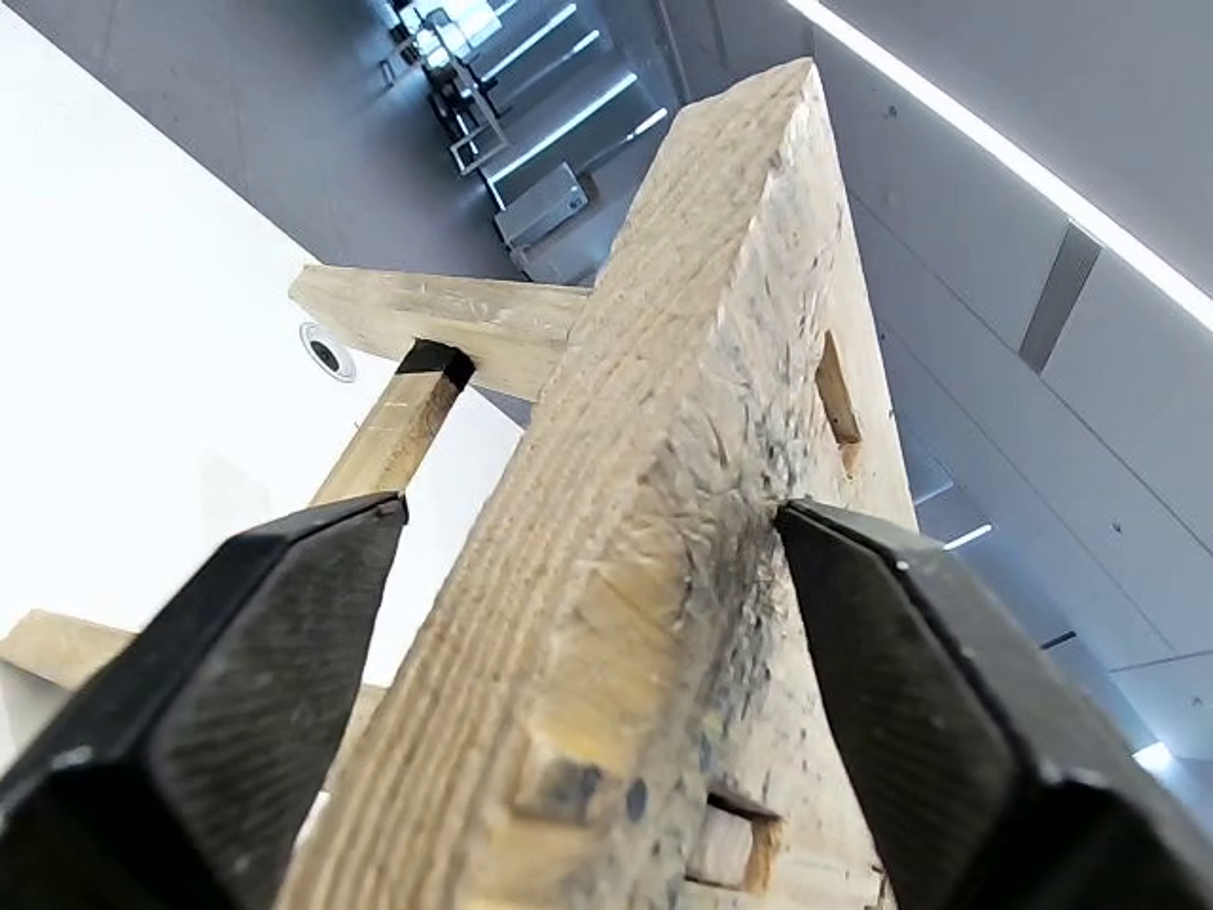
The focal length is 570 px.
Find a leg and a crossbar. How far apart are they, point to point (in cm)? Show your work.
Leg: at (389, 435), depth ≈ 13.9 cm
Crossbar: at (455, 325), depth ≈ 14.1 cm
Difference across the image ≈ 3.1 cm
Depth difference = 14.1 - 13.9 = 0.2 cm
Distance = √(difference across the image² + depth difference²) = √(3.1² + 0.2²) = 3.1 cm
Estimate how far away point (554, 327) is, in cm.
12.8
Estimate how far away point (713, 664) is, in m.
0.082
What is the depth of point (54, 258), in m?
0.275
